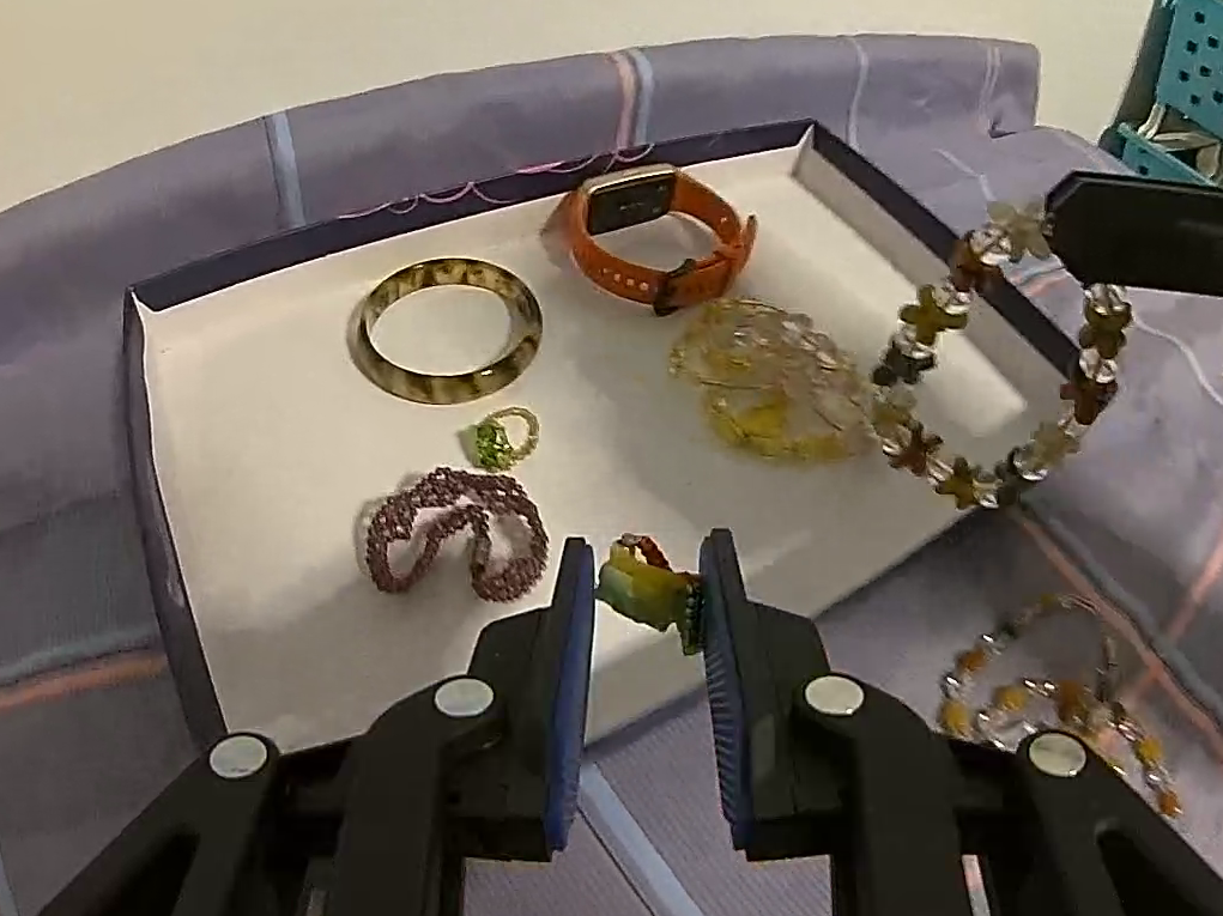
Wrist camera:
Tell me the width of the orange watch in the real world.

approx. 2.7 in

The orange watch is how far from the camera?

approx. 11.3 in

